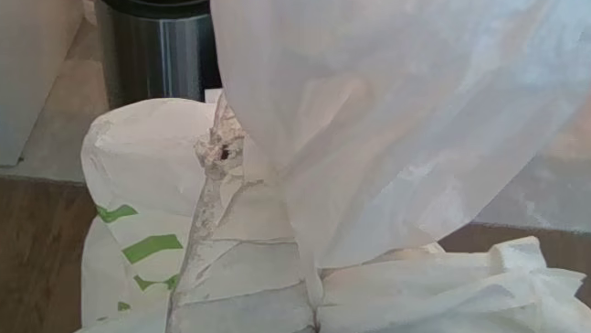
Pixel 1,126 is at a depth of eighty-two centimetres.
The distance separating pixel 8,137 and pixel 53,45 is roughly twenty-two centimetres.
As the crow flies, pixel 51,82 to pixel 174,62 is thirty-eight centimetres.
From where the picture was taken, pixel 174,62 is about seventy-three centimetres away.
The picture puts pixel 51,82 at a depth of one hundred centimetres.
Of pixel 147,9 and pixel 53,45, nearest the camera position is pixel 147,9.
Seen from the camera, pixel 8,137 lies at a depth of eighty-five centimetres.
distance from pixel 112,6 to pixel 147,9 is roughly four centimetres
